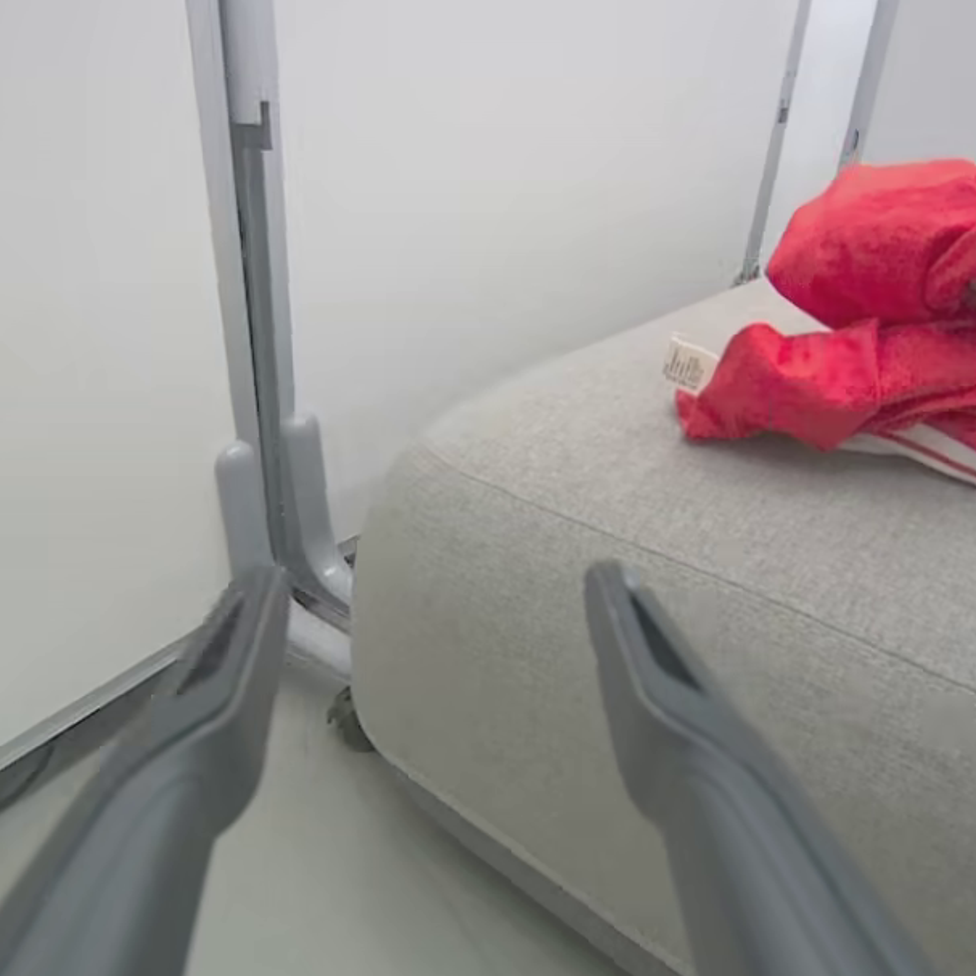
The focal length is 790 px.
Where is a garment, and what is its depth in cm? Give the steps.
Location: (949, 253)
Opposite edges: (897, 453), (948, 161)
Size in pixels = √((948 − 897)² + (453 − 161)²) = 296 px
Actual size ≈ 13.4 cm
Depth = focal length × actual size / size in pixels = 790 × 13.4 / 296 = 35.8 cm
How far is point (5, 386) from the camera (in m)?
0.515
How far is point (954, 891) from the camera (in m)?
0.300
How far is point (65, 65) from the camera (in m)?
0.476
